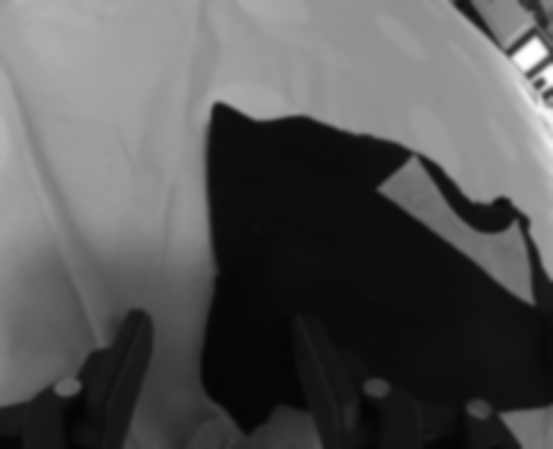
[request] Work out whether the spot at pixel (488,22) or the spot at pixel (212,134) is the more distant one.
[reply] spot at pixel (488,22)
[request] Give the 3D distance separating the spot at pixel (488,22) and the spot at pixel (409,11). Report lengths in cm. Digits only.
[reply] 80.4
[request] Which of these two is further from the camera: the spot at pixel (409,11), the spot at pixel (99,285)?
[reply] spot at pixel (409,11)
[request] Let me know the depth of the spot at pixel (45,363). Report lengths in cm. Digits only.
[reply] 8.7
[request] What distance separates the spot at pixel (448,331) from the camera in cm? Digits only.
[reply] 18.3
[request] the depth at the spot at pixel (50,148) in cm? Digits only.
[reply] 10.8
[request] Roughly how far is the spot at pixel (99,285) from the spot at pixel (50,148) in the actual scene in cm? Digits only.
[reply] 5.3
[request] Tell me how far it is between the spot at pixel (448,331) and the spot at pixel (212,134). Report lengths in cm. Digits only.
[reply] 16.4
